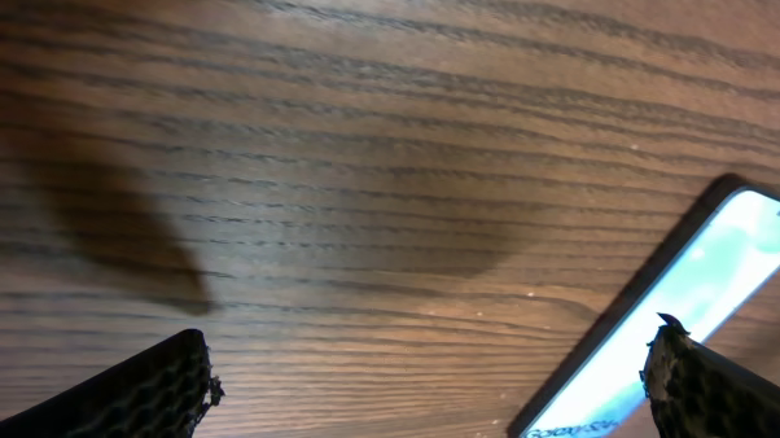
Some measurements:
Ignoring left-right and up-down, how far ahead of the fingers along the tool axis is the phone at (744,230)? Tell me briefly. The phone at (744,230): 0.066 m.
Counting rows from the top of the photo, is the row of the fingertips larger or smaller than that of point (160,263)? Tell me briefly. The row number is larger for the fingertips.
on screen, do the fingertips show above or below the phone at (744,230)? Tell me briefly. The fingertips appear below the phone at (744,230) in the camera image.
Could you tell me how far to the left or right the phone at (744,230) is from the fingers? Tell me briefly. I'd say 0.124 m to the right.
